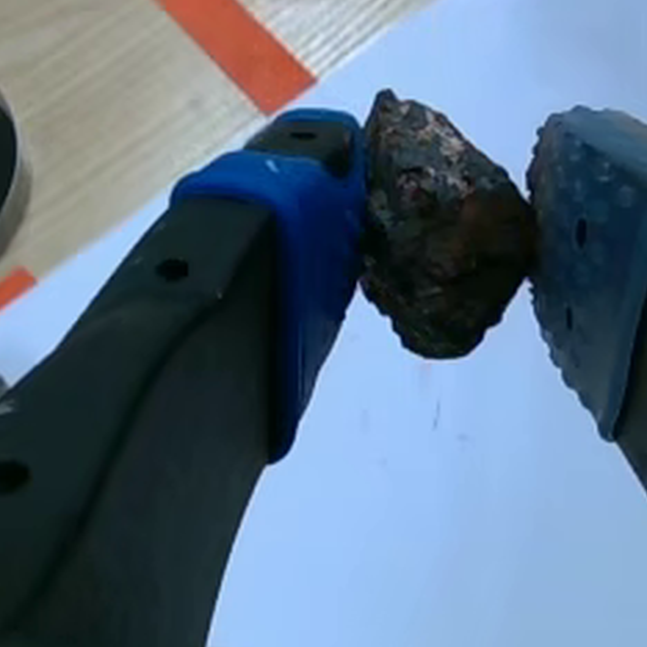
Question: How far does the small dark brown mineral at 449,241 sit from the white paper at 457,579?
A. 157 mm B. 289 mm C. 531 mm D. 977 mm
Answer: A.

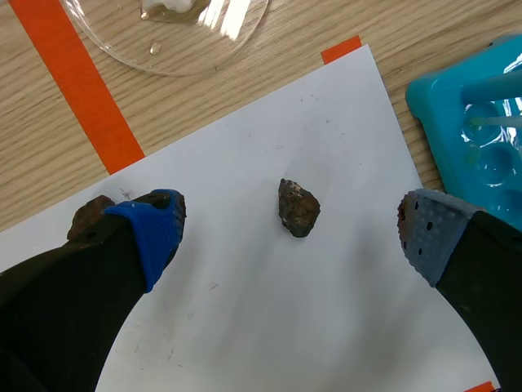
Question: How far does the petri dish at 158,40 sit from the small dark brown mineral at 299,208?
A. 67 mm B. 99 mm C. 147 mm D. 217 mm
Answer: B.

